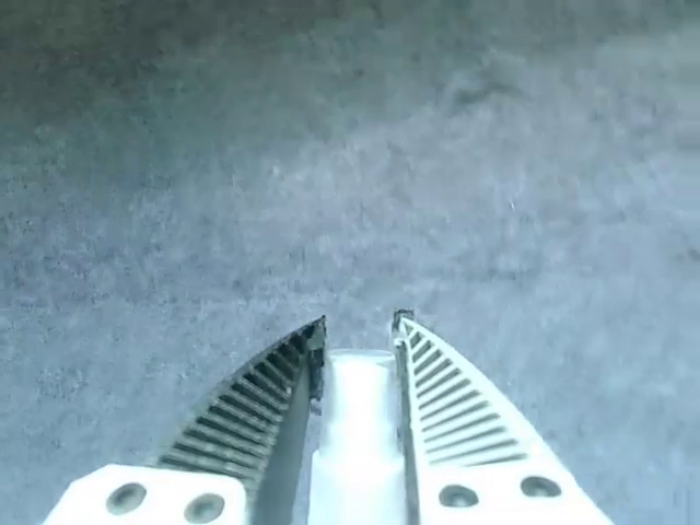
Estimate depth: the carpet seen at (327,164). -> 31.3 centimeters
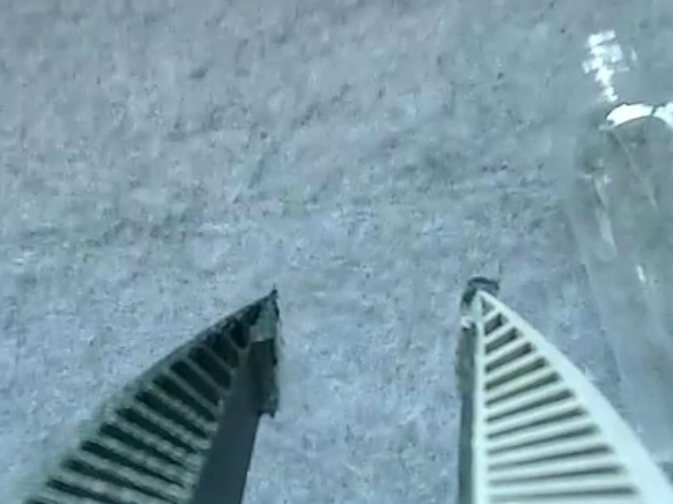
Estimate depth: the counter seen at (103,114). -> 24.4 centimeters
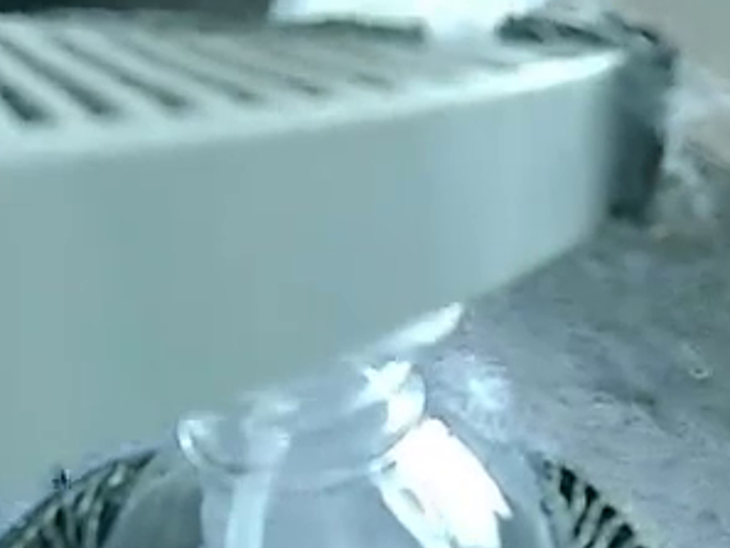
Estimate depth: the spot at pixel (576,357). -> 52.9 centimeters
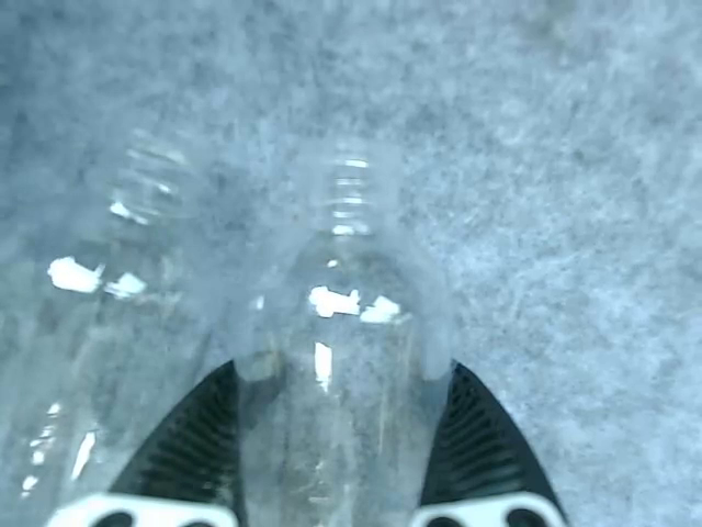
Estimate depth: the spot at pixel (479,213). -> 10.6 centimeters
